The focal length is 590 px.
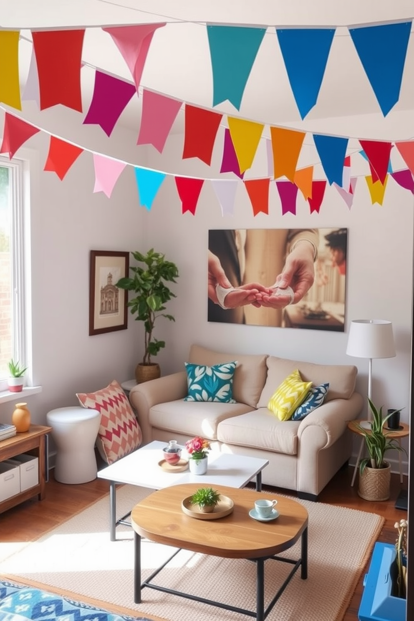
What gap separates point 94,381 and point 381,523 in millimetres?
2454

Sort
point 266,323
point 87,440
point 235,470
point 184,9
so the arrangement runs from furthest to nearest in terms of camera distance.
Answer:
point 266,323 → point 87,440 → point 235,470 → point 184,9

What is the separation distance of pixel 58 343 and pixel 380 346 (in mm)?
2325

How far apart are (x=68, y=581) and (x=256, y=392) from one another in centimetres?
219

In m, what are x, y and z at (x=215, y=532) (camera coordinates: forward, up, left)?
(2.60, -0.98, -0.04)

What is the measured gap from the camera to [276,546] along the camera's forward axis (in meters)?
2.47

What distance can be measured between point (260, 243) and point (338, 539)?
2.42 meters

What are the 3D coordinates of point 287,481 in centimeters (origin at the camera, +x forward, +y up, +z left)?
(397, -115, -54)

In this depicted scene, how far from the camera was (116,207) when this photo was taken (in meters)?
4.99

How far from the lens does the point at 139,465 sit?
3.43 meters

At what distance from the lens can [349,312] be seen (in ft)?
15.1

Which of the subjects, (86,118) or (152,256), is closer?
(86,118)

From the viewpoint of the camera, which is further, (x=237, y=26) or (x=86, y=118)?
(x=86, y=118)

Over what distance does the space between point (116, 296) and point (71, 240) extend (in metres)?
0.74

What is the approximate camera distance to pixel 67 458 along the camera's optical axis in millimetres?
4078

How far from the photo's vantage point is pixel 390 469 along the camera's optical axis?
4414mm

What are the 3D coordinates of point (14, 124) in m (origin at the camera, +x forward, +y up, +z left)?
(2.51, 0.79, 0.82)

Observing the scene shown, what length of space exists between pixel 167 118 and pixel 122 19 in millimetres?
775

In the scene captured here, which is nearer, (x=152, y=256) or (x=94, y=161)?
(x=94, y=161)

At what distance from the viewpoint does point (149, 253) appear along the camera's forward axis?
496 centimetres

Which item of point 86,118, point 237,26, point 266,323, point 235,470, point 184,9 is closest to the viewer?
point 237,26

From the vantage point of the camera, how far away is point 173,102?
228 centimetres

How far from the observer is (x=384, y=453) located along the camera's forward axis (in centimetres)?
427
